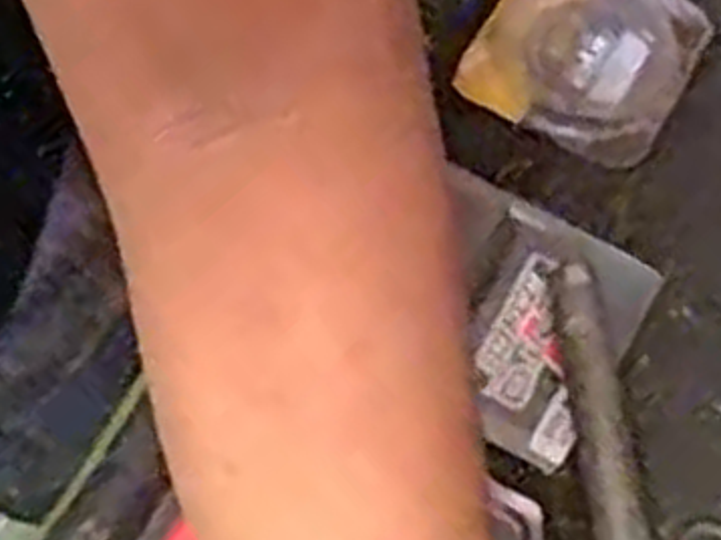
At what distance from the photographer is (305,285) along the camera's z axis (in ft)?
1.19

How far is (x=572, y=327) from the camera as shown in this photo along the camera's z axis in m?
0.60

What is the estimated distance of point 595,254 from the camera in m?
0.62

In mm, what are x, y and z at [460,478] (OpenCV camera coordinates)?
(26, 53, 384)

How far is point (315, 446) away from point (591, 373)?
24.6 cm

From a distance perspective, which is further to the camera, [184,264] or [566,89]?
[566,89]

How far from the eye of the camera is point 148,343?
1.293ft

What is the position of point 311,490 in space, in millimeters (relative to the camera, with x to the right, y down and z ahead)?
(-12, 54, 371)

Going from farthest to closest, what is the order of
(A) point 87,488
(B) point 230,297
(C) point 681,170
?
1. (C) point 681,170
2. (A) point 87,488
3. (B) point 230,297

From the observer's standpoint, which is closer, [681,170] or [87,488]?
[87,488]

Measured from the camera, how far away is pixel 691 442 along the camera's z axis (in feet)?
1.93

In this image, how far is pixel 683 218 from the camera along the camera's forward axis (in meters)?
0.64

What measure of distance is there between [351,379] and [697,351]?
28.5 centimetres

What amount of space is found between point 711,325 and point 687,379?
0.091ft

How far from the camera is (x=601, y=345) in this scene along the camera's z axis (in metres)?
0.59

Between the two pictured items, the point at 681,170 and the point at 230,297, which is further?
the point at 681,170

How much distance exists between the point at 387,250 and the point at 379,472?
5.5 centimetres

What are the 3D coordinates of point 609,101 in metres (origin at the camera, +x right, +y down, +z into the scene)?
(0.112, -0.075, 0.666)

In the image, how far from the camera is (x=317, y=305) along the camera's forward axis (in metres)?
0.36

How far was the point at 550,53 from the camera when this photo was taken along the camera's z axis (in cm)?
67.8

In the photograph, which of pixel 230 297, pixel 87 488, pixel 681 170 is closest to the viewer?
pixel 230 297

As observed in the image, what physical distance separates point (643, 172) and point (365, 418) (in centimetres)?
32.0

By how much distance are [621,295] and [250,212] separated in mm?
292
